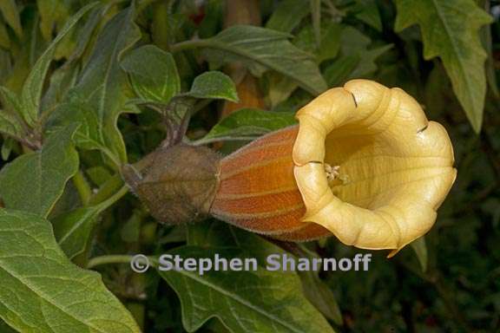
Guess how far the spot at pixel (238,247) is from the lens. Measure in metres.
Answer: ~0.751 metres.
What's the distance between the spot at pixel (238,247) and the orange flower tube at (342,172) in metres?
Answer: ~0.122 metres.
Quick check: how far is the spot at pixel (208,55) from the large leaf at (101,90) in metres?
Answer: ~0.101 metres.
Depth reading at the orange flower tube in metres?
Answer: ~0.644 metres.
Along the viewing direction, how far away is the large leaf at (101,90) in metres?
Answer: ~0.713 metres.
